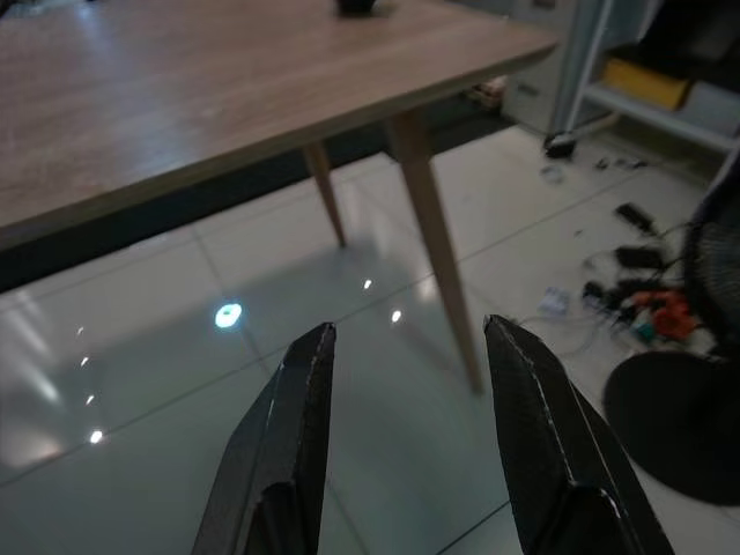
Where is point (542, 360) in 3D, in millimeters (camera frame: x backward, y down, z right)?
(-88, 16, 31)

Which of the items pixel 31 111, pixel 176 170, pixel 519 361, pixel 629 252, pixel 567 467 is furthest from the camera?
pixel 629 252

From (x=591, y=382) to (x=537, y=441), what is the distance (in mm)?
974

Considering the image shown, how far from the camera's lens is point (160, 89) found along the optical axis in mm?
447

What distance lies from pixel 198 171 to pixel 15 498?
885 mm

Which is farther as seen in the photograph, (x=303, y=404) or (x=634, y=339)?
(x=634, y=339)

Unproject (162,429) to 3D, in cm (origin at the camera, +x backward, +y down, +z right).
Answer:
(-93.3, 30.6, -42.9)

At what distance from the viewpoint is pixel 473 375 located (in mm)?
891

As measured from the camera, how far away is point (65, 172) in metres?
0.34

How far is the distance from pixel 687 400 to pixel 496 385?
0.99 m

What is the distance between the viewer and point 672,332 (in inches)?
39.42

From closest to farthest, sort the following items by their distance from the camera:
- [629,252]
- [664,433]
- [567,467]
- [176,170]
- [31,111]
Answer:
[567,467] < [176,170] < [31,111] < [664,433] < [629,252]

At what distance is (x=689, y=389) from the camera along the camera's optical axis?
2.985 feet

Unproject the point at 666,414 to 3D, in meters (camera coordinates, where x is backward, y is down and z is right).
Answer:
(-0.877, 0.258, 0.541)

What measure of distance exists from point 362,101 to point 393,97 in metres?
0.03

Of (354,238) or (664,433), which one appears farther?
(354,238)

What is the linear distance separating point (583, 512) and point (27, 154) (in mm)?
445

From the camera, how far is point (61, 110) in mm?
429

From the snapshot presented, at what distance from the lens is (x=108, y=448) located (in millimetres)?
914

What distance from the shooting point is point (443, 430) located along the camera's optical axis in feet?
2.91

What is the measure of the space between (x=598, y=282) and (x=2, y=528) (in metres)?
1.30

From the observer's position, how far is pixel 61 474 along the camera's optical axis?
88.2cm

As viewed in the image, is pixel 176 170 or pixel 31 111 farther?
pixel 31 111
